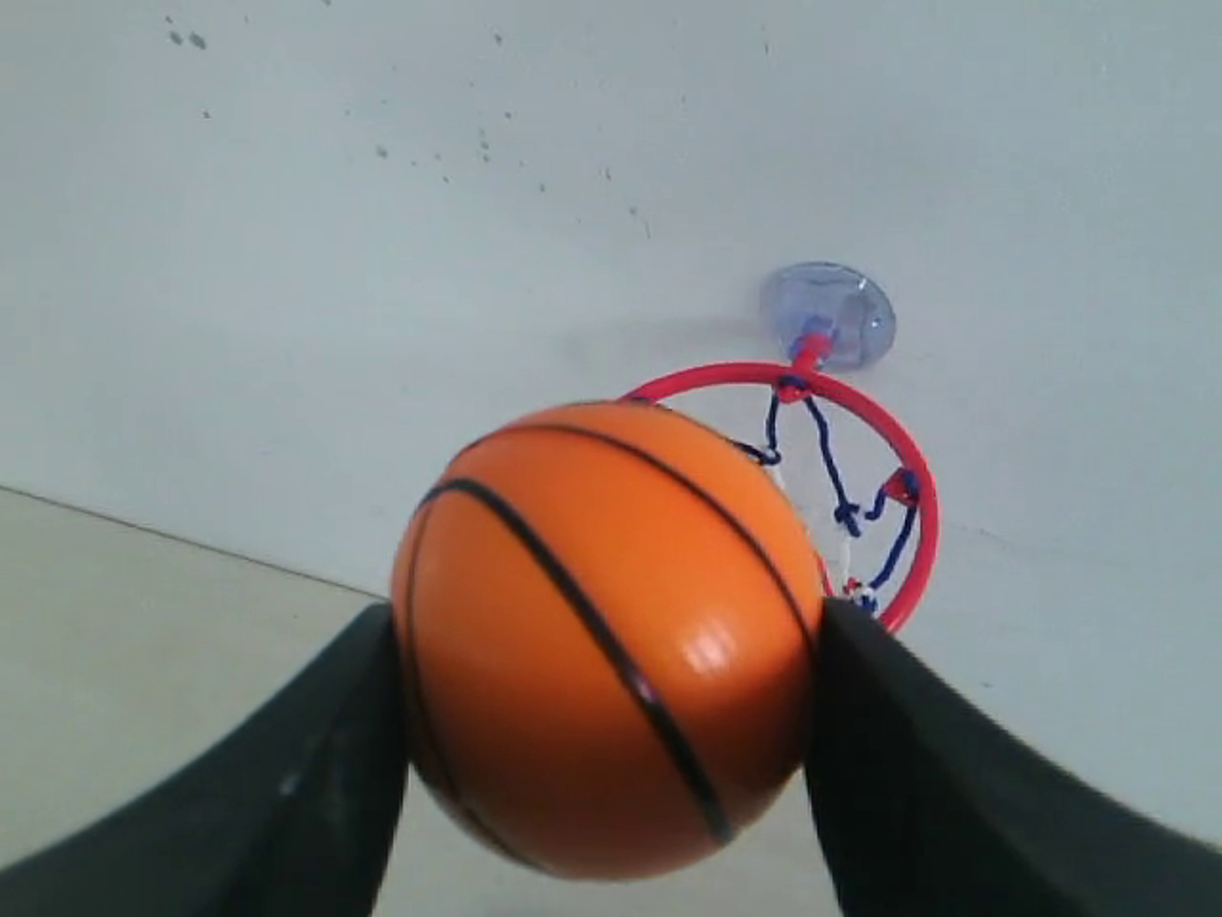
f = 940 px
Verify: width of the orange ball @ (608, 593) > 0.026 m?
Yes.
